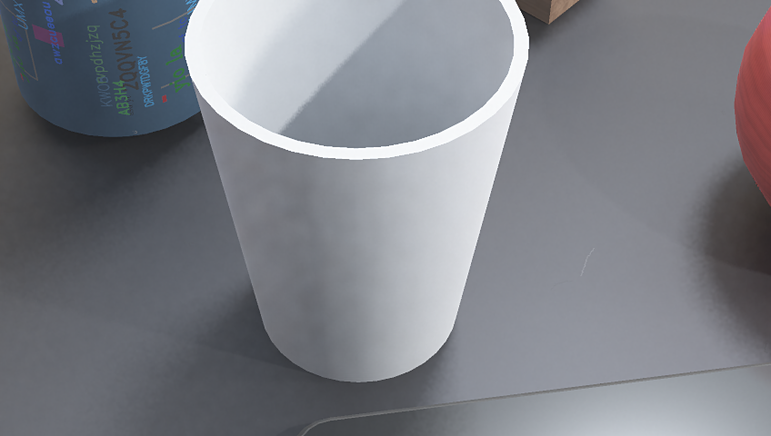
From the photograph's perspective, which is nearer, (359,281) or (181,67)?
(359,281)

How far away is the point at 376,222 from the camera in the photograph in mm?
289

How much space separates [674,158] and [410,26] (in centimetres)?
10.4

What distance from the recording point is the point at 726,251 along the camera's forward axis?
37.2cm

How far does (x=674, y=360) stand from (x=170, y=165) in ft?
0.48

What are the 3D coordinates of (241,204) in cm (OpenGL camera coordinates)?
(-3.1, 0.3, -30.2)

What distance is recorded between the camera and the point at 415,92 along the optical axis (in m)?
0.34

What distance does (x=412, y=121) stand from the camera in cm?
34.5

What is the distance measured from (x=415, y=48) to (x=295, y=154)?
0.07 metres

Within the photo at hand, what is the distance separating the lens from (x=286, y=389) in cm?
34.1

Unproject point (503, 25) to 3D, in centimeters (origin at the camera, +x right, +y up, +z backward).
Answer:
(2.5, 4.1, -30.3)

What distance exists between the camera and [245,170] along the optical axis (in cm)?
28.7

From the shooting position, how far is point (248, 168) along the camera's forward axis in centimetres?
28.6

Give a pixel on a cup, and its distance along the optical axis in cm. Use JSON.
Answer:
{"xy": [357, 215], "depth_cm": 28.6}

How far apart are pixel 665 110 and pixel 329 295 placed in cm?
14.2

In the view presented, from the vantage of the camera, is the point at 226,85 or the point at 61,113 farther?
the point at 61,113

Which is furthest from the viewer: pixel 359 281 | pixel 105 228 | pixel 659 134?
pixel 659 134

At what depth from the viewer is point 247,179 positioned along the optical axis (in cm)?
29.0
